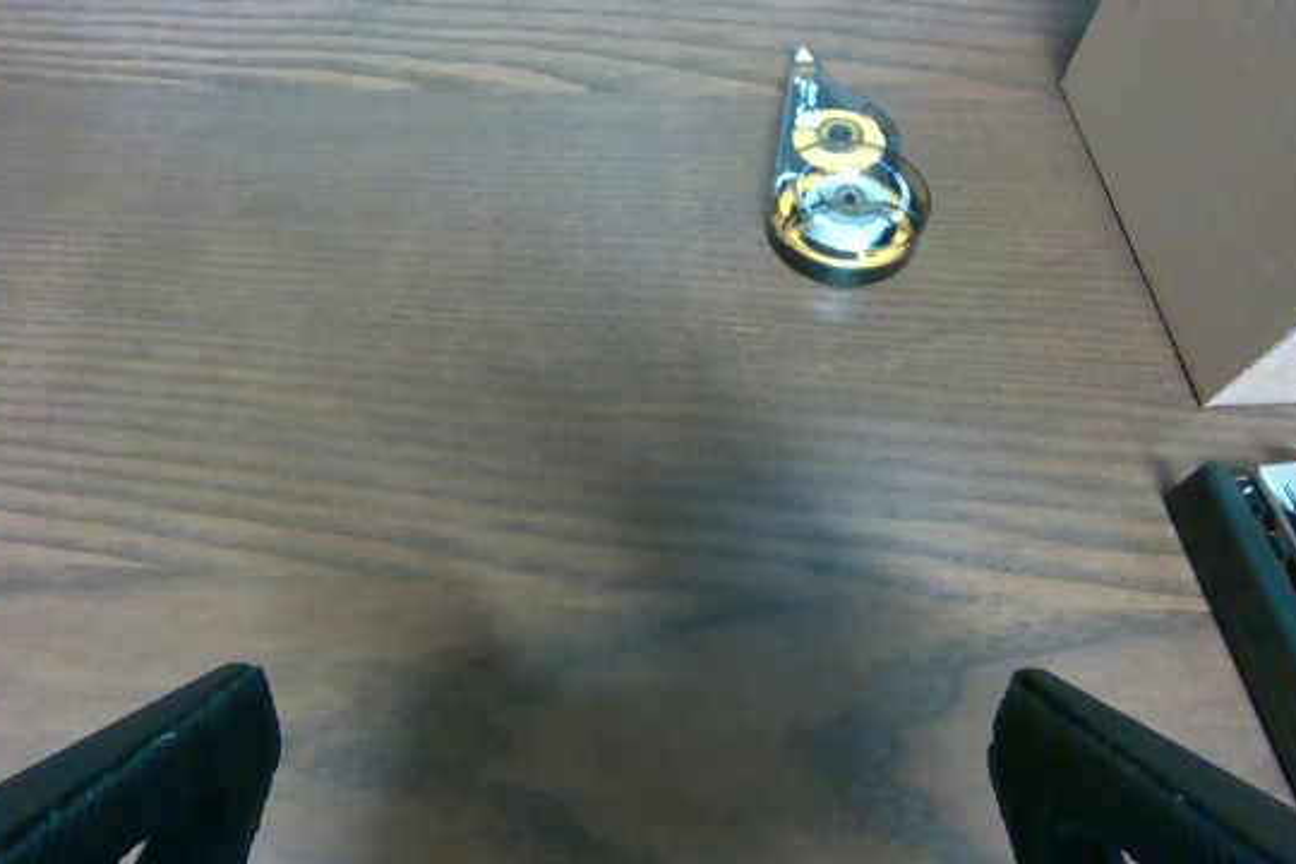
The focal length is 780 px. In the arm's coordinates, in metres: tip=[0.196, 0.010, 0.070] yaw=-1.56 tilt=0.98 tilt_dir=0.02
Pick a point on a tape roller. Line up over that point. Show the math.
Tape roller: at (848, 207)
Where the gripper would land: (630, 782)
Error right in the image ≈ 0.064 m
Error up in the image ≈ 0.154 m
Image right, in the arm's axes = (cos(yaw), sin(yaw)) = (cos(-1.56), sin(-1.56)) = (0.011, -1.000)
Image up, in the arm's axes = (-sin(yaw), cos(yaw)) = (1.000, 0.011)
Move = error right × image right + error up × image up = 0.064 × (0.011, -1.000) + 0.154 × (1.000, 0.011) = (0.155, -0.062) m
Goal = tip + move = (0.196, 0.010) + (0.155, -0.062) = (0.351, -0.052) m
Distance to move = √(0.155² + (-0.062)²) = 0.167 m
Lined up before moving (within 0.02 m)? 0.167 ≥ 0.02, so no
